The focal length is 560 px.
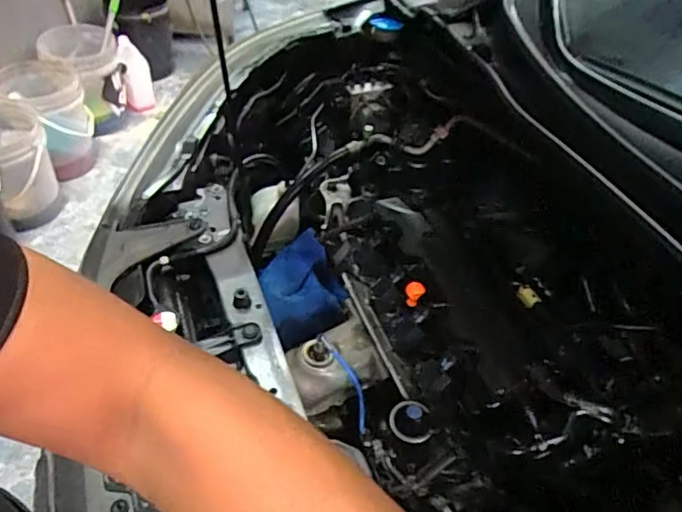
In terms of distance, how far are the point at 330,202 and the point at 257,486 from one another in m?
0.978

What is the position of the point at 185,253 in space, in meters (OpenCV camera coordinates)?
(-0.235, -0.004, 0.854)

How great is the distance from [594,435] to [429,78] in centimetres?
70.6

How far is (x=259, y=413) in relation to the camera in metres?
0.261

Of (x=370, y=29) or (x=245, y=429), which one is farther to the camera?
(x=370, y=29)

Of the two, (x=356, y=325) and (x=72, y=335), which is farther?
(x=356, y=325)

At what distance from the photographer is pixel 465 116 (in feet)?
3.472

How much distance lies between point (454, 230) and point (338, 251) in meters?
0.241

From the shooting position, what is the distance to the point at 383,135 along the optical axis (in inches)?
44.49

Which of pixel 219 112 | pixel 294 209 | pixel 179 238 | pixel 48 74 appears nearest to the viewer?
pixel 179 238

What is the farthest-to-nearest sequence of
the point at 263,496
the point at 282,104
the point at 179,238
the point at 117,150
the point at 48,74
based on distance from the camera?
the point at 117,150 > the point at 48,74 > the point at 282,104 > the point at 179,238 > the point at 263,496

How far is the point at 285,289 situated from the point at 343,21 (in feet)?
1.917

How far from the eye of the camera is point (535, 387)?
2.513ft

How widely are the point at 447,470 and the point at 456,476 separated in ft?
0.047

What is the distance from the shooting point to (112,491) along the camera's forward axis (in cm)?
61.1

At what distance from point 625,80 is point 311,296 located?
0.628 metres

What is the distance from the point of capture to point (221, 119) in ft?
3.353

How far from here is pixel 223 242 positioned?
880mm

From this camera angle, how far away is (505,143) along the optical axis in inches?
43.81

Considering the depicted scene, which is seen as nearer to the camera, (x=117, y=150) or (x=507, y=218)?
(x=507, y=218)

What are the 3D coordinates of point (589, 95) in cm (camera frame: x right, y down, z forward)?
(38.6, -24.9, 87.5)

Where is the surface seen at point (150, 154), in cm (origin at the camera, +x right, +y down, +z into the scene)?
(-33.7, -18.0, 99.8)

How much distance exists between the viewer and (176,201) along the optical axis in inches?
36.92
